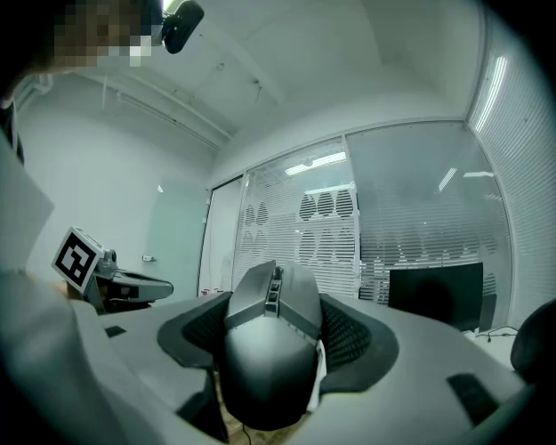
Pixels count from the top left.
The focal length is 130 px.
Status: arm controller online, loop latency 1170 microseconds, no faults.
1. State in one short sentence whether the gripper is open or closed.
The gripper is closed around an object.
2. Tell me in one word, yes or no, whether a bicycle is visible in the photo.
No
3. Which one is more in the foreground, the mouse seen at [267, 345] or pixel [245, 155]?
The mouse seen at [267, 345].
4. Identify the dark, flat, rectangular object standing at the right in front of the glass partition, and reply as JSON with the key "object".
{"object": "monitor"}
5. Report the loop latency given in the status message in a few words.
1170 microseconds
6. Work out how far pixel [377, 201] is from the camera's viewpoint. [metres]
About 0.80 m.
